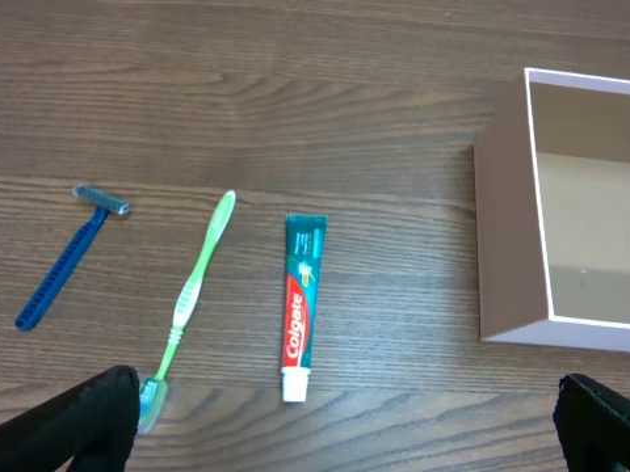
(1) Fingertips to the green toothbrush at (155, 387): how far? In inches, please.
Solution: I estimate 10.0 in.
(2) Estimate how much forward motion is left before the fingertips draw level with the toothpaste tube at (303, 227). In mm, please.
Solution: 246 mm more.
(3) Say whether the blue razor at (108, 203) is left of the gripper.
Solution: Yes.
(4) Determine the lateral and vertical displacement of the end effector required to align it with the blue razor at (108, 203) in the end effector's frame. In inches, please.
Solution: In gripper coordinates, pointing the fingers straight at the blue razor at (108, 203) calls for a shift of 7.5 in to the left and 2.0 in down.
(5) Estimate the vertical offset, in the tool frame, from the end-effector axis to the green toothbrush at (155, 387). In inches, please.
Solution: Shift 6.1 in down.
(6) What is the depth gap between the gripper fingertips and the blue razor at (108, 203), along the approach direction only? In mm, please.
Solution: Approx. 241 mm.
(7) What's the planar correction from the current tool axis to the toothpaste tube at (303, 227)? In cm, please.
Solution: The gripper should go 3.8 cm to the left and 7.4 cm down.
